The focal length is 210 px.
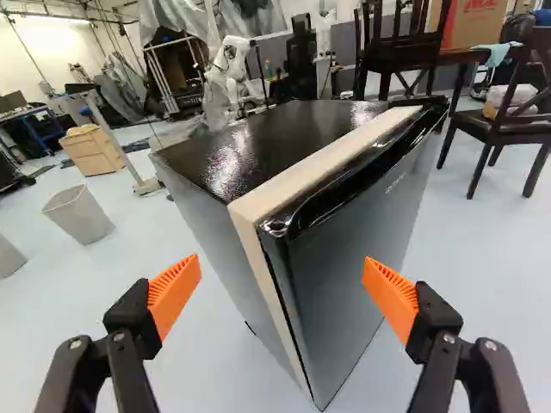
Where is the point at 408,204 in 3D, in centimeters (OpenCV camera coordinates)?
(27.2, -2.4, 44.9)

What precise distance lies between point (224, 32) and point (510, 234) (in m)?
4.07

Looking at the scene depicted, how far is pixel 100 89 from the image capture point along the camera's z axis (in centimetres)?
581.5

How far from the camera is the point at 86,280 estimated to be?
1333 millimetres

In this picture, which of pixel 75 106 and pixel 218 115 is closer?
pixel 218 115

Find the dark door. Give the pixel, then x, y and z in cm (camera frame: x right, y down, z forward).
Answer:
(357, 258), at (12.1, 7.1, 33.9)

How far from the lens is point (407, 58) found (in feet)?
5.55

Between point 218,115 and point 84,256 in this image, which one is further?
point 218,115

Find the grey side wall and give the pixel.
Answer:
[207, 224]

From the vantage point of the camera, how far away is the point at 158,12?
147.96 inches

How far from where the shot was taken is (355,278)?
0.37m

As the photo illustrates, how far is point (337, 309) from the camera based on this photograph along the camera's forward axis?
36.8 centimetres

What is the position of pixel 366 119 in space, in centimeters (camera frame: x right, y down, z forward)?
(15.3, -18.0, 38.2)

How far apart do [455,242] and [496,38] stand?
2173 mm

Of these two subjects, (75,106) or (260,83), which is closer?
(260,83)

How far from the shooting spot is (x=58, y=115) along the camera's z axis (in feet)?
16.74

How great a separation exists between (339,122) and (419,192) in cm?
26.9

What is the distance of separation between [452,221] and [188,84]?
5978mm

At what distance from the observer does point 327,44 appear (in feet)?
5.42
